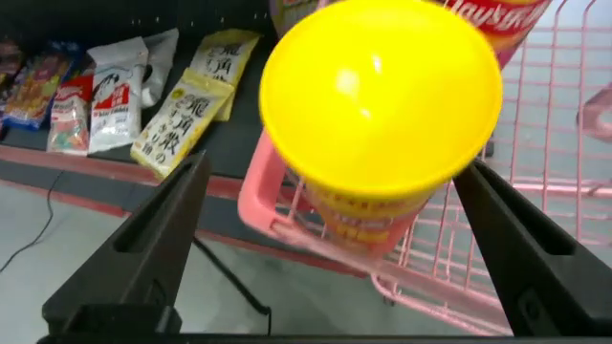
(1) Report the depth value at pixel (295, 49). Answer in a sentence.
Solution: Pixel (295, 49) sits about 9.1 centimetres away.
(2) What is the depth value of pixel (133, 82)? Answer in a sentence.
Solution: The depth is 57.7 centimetres.
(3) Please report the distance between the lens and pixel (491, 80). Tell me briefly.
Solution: Looks like 7.7 centimetres.
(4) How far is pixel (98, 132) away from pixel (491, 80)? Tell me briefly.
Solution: Approximately 68.3 centimetres.
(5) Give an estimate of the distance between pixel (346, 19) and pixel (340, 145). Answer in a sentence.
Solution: That's roughly 3.9 centimetres.
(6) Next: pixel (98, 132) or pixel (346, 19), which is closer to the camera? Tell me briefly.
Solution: pixel (346, 19)
